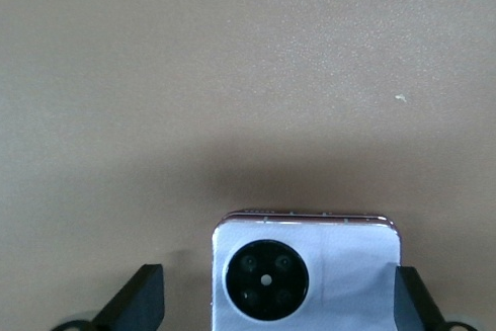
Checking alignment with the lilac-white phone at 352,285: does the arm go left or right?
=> Right.
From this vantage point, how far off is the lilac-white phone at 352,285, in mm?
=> ~152 mm.
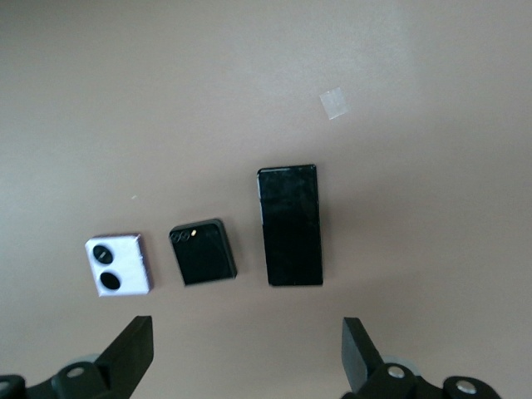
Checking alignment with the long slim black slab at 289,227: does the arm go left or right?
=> Right.
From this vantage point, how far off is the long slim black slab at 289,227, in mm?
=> ~397 mm.
